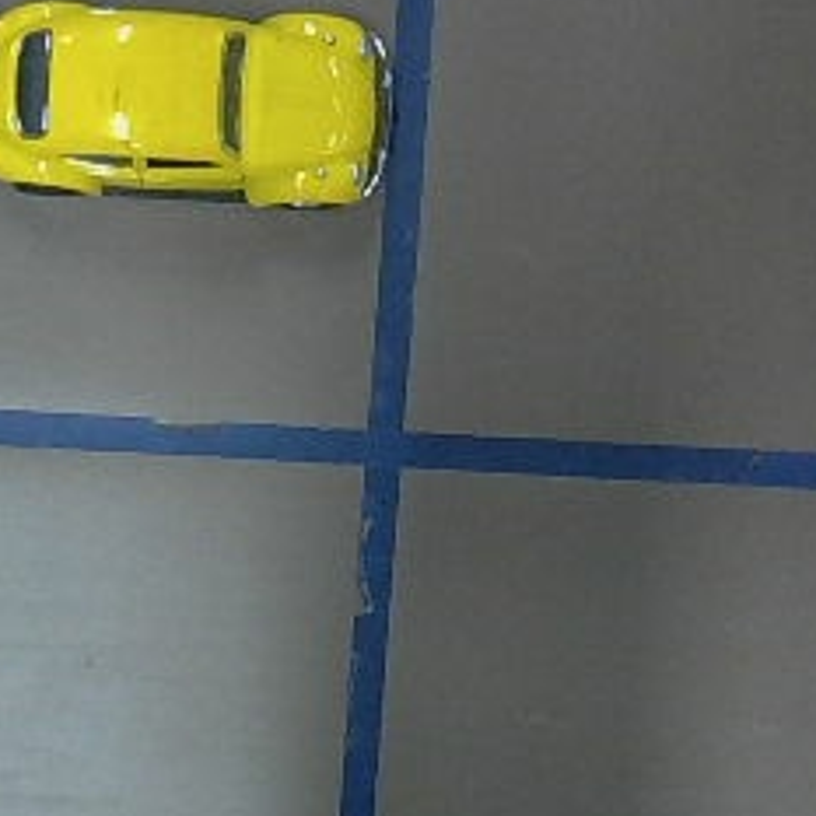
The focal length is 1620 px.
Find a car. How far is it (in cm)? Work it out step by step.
Position in the image: (89, 99)
Endpoints: (169, 195), (177, 13)
Span in the image = √((177 - 169)² + (195 - 13)²) = 182 px
Actual span ≈ 4.4 cm
Distance = focal length · actual span / span in the image = 1620 · 4.4 / 182 = 39.2 cm
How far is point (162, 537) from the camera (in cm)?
45.6
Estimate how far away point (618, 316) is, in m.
0.444
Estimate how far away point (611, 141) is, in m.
0.437
